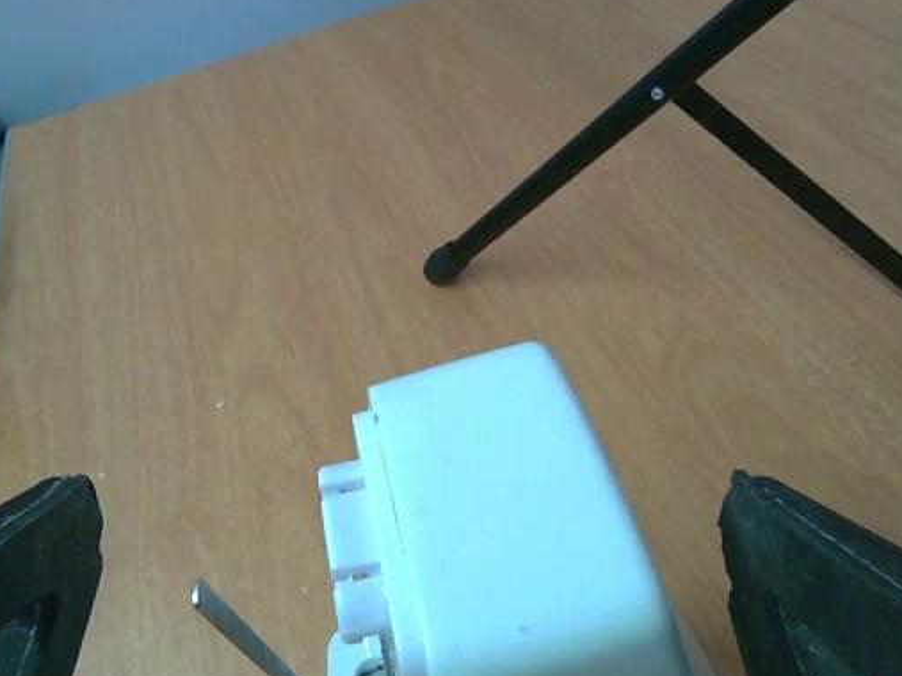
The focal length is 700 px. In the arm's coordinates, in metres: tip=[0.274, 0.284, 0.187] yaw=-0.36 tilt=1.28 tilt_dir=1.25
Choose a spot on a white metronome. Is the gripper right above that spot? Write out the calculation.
White metronome: at (499, 548)
Where the gripper would land: (408, 516)
Offset right in the picture ≈ 0.012 m
Offset up in the picture ≈ -0.014 m
Picture right, in the arm's axes = (cos(yaw), sin(yaw)) = (cos(-0.36), sin(-0.36)) = (0.936, -0.352)
Picture up, in the arm's axes = (-sin(yaw), cos(yaw)) = (0.352, 0.936)
Move = offset right × picture right + offset up × picture up = 0.012 × (0.936, -0.352) + (-0.014) × (0.352, 0.936) = (0.006, -0.017) m
New position = tip + move = (0.274, 0.284) + (0.006, -0.017) = (0.280, 0.267) m
Length of the move = √(0.006² + (-0.017)²) = 0.018 m
Lined up (within 0.02 m)? 0.018 < 0.02, so yes
